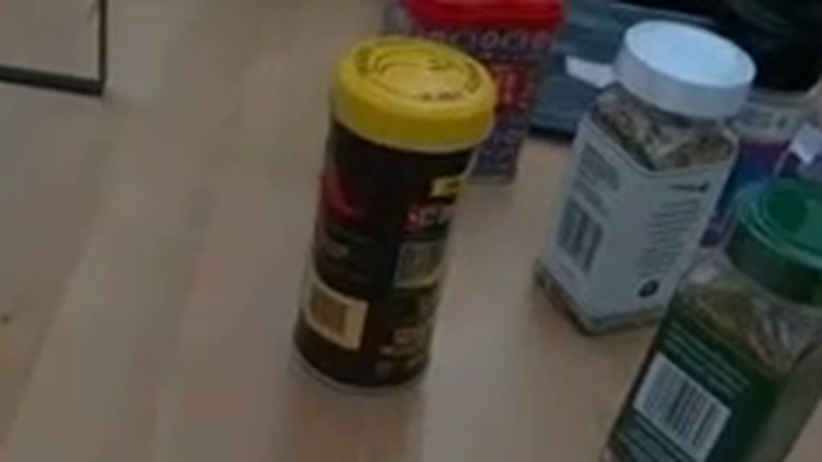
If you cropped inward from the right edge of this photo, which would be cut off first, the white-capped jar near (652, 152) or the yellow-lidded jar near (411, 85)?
the white-capped jar
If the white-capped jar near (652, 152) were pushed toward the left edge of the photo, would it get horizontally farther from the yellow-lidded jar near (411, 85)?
no
